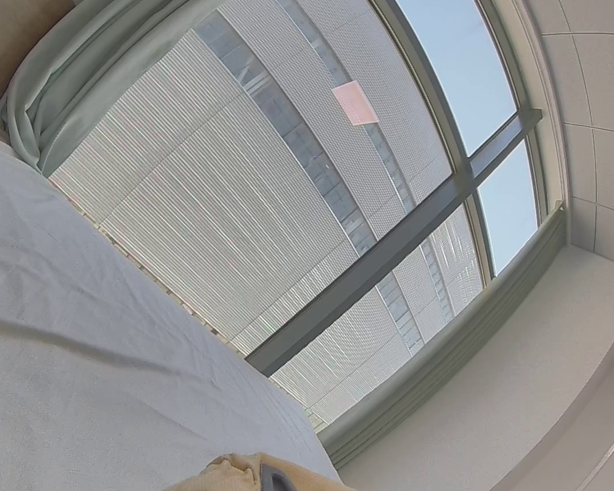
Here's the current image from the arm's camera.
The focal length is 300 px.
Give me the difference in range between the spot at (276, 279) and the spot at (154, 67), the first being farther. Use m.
Subtracting the depth of the spot at (154, 67) from that of the spot at (276, 279) gives 0.49 metres.
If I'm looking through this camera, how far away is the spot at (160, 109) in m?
The range from the camera to the spot at (160, 109) is 1.03 metres.
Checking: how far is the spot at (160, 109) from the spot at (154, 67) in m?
The distance of the spot at (160, 109) from the spot at (154, 67) is about 0.16 metres.
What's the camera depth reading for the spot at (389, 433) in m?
The photo places the spot at (389, 433) at a depth of 1.88 metres.
